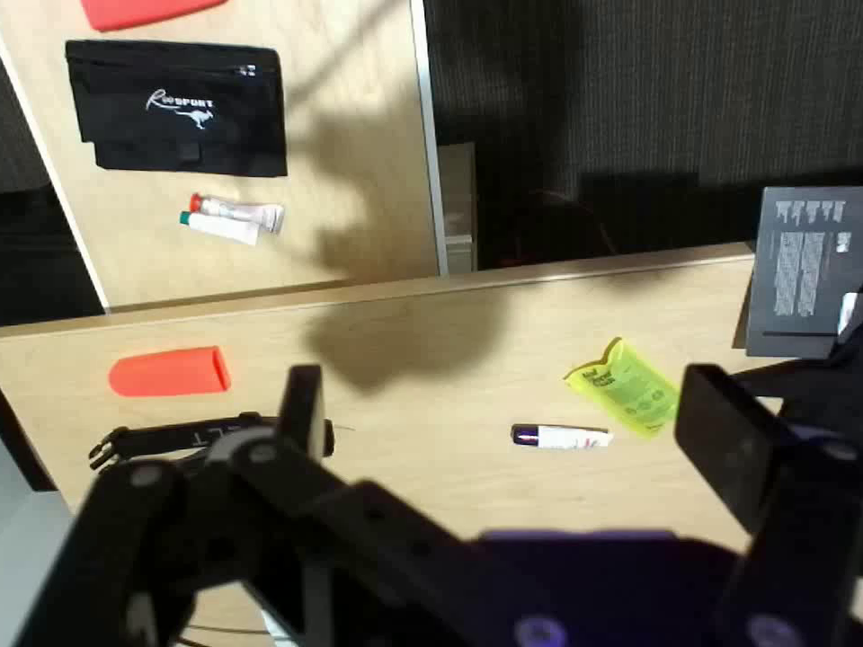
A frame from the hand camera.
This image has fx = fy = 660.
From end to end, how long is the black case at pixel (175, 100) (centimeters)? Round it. 17 cm
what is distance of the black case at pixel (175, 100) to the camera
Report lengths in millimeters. 530 mm
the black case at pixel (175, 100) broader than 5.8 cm Yes
